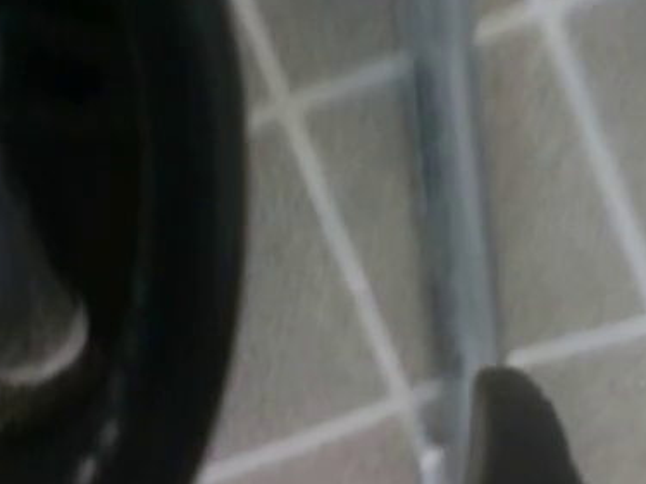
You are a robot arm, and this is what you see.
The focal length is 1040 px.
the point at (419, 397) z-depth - 15.7 centimeters
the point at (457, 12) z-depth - 14.8 centimeters
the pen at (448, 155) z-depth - 15.2 centimeters
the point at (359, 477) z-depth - 15.9 centimeters
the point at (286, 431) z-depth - 15.7 centimeters
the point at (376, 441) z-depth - 15.8 centimeters
